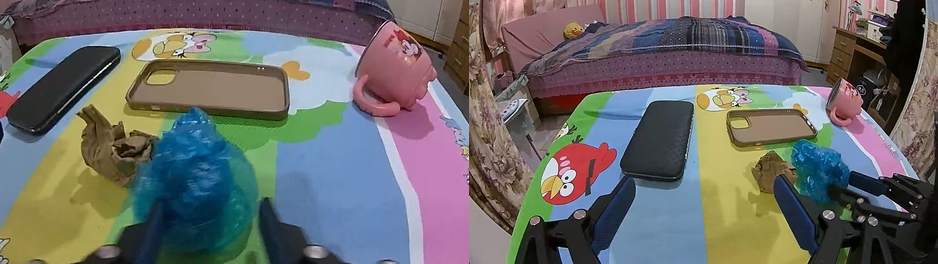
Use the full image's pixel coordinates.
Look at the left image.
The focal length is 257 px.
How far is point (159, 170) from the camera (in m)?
0.119
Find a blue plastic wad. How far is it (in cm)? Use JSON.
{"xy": [194, 183], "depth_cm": 11.5}
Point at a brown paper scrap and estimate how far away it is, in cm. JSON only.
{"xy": [114, 152], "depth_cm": 14.7}
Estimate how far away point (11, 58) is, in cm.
122.6
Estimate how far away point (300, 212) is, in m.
0.148
